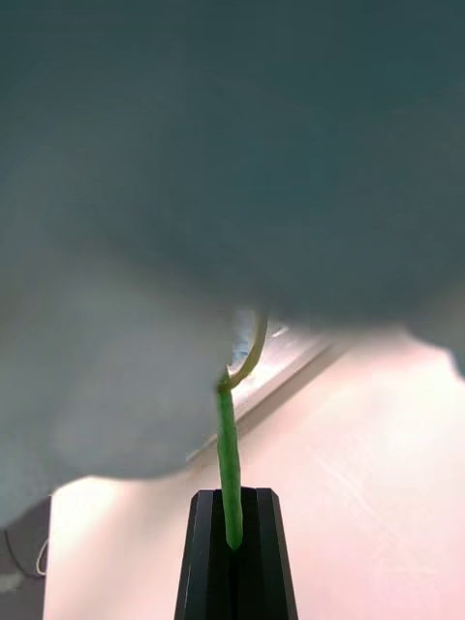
Let me know the depth of point x=406, y=505.
About 37.6 centimetres.
Let me know the depth of point x=430, y=480.
About 38.1 centimetres.
Let me know the depth of point x=306, y=532.
About 40.8 centimetres.
